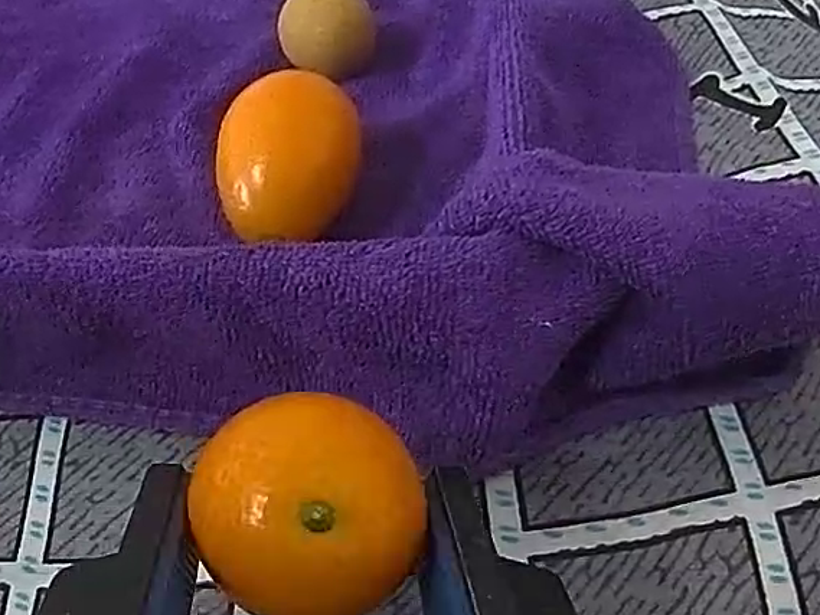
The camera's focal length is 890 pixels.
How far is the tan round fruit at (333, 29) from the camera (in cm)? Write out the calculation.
True span: about 2.7 cm
Edges: (279, 10), (374, 44)
Span in the image = sqrt((374 - 279)^2 + (44 - 10)^2) = 101 px
Distance = focal length * true span / span in the image = 890 * 2.7 / 101 = 23.8 cm
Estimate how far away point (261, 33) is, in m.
0.260
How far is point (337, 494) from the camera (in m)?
0.100
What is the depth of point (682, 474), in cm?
14.0
